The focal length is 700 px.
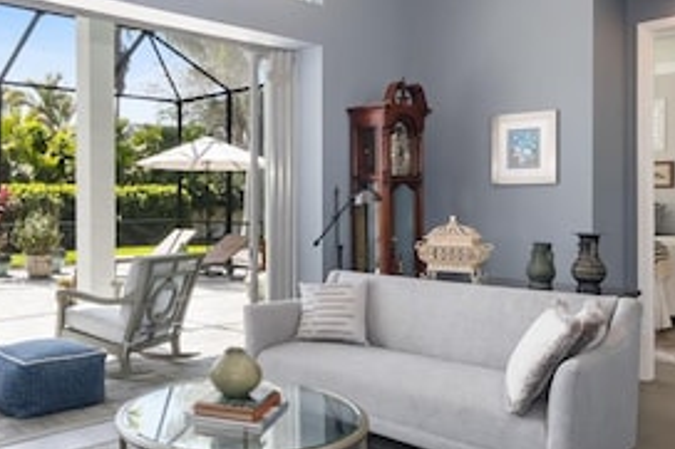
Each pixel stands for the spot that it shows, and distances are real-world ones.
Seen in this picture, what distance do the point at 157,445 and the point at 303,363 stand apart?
135 cm

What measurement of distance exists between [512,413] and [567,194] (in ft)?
8.38

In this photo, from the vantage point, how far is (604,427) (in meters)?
3.04

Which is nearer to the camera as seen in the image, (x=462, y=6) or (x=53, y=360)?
(x=53, y=360)

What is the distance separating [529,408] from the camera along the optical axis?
295cm

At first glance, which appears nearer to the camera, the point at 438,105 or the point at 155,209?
the point at 438,105

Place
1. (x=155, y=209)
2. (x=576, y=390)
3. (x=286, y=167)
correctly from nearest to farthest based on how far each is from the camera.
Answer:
(x=576, y=390) → (x=286, y=167) → (x=155, y=209)

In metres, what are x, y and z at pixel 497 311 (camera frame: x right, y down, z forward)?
(0.74, 0.42, 3.60)

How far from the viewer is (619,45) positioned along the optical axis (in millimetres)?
5408

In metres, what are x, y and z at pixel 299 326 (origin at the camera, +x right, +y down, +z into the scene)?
(-0.24, 0.57, 3.93)

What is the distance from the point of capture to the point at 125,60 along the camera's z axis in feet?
31.5

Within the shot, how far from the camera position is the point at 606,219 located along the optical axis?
522cm

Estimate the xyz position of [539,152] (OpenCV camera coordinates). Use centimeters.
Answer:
(136, -51, 524)

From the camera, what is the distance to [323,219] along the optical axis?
5152 millimetres

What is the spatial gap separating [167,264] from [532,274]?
2.31 meters

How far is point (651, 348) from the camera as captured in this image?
543cm

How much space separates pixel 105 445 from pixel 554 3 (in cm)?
413

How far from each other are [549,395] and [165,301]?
2.85 m

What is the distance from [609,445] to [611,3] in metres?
3.37

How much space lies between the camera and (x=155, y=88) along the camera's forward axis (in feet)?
33.5

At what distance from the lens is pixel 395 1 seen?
571cm

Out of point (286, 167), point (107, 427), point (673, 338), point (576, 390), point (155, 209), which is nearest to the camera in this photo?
point (576, 390)

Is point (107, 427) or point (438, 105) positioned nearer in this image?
point (107, 427)
